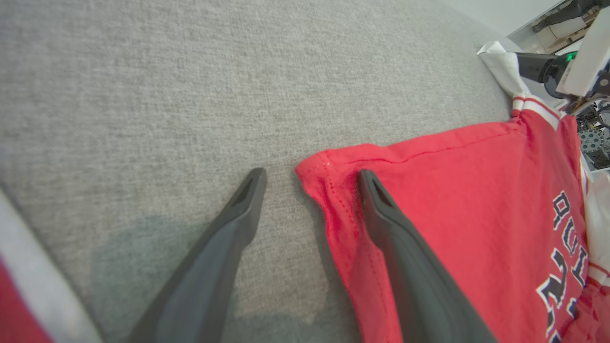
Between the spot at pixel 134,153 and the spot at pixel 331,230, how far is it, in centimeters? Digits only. 7.8
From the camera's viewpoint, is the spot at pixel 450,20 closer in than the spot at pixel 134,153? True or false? False.
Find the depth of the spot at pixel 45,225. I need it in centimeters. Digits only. 6.2
